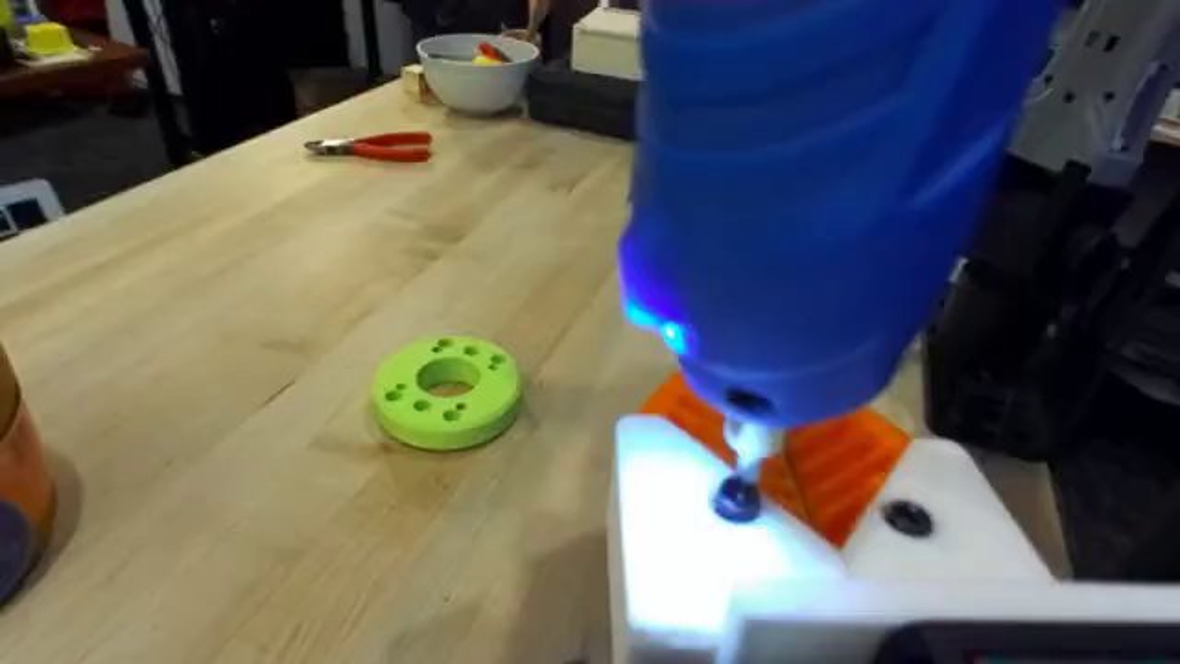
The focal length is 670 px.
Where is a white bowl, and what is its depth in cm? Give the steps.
Position in the image: (478, 69)
Edges: (424, 74), (528, 74)
Apparent span = 528 - 424 = 104 px
Real span ≈ 12.4 cm
Distance from the camera = focal length × real span / apparent span = 670 × 12.4 / 104 = 79.9 cm
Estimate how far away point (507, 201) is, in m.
0.66
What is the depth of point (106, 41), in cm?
140.6
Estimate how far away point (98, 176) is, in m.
2.64
